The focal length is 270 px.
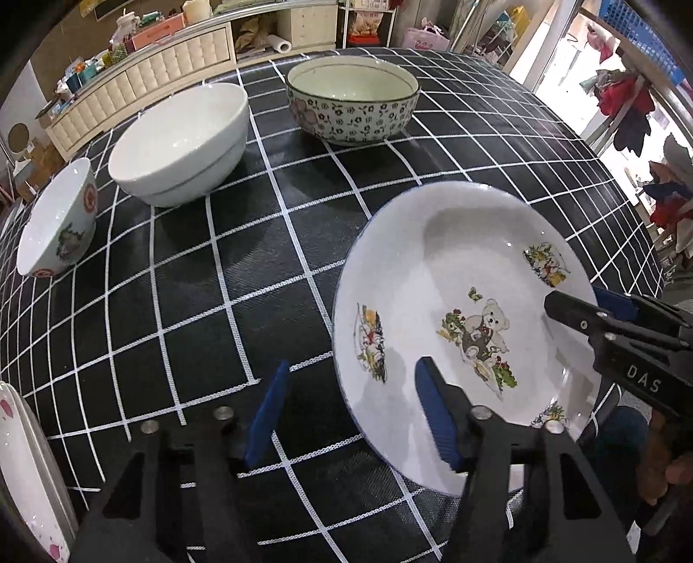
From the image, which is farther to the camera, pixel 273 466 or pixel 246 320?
pixel 246 320

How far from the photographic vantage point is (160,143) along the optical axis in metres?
0.149

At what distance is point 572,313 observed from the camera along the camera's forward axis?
11.6 cm

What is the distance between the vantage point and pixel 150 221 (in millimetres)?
158

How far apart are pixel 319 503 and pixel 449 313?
0.420 feet

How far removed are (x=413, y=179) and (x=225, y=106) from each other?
161 mm

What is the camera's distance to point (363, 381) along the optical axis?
107 mm

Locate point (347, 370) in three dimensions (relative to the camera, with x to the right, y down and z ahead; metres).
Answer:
(-0.001, 0.032, 0.103)

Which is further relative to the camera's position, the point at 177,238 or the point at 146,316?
the point at 177,238

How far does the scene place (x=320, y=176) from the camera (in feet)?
0.589

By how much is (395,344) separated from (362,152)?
5.99 inches

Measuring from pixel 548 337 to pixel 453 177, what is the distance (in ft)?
0.469

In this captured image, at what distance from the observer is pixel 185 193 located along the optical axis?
13.7cm

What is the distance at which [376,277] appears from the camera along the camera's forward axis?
0.129m

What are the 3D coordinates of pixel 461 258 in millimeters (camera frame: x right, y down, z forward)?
(69, -20, 155)

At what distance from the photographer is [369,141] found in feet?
0.569

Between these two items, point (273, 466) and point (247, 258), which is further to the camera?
point (247, 258)
